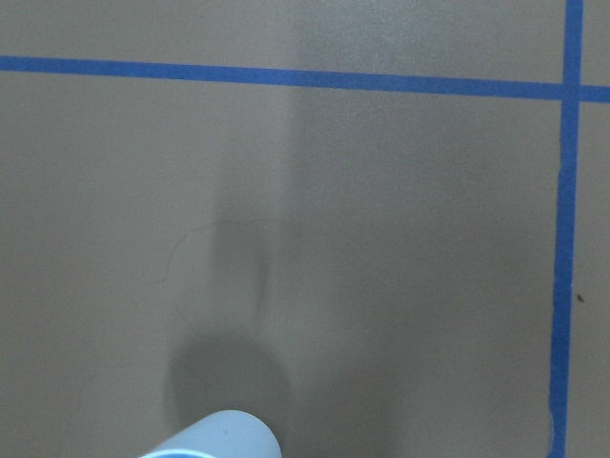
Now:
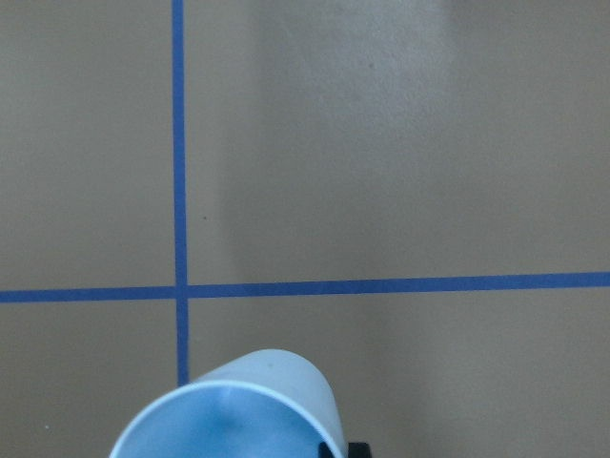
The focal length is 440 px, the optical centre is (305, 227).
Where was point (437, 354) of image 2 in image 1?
[209, 150]
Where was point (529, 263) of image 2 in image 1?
[327, 57]
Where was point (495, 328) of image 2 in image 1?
[278, 126]
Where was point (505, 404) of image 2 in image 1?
[275, 212]
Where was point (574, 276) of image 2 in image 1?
[374, 75]
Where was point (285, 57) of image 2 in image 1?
out of view
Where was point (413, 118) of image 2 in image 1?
out of view
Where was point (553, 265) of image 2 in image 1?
[353, 62]
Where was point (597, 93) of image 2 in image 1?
out of view
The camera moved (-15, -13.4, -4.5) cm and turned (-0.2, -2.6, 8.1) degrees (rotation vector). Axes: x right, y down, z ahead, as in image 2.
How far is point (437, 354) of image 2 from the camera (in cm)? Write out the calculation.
In image 1: (209, 150)
Lens distortion: small
With the camera's turn undone = (209, 150) rotated by (0.2, 2.6, -8.1) degrees = (220, 162)
Shift in x = 220 - 437 = -217 px
Pixels from centre = 220 - 305 = -85 px
Depth = (focal length * move right - pixels from centre * move ahead) / shift = (440 * (-15) - (-85) * (-4.5)) / (-217) = (-6600 - 382.5) / (-217) = -6982.5 / (-217) = 32.2 cm
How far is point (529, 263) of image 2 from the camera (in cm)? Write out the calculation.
In image 1: (327, 57)
Lens distortion: small
With the camera's turn undone = (327, 57) rotated by (0.2, 2.6, -8.1) degrees = (323, 52)
Shift in y = 52 - 263 = -211 px
Pixels from centre = 52 - 227 = -175 px
Depth = (focal length * move down - pixels from centre * move ahead) / shift = (440 * (-13.4) - (-175) * (-4.5)) / (-211) = (-5896 - 787.5) / (-211) = -6683.5 / (-211) = 31.7 cm
